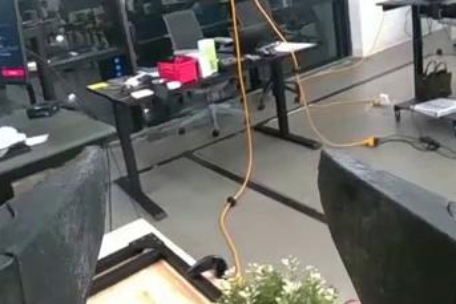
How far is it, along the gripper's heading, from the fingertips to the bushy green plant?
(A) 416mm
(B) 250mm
B
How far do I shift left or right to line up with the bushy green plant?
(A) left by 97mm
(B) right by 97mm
B
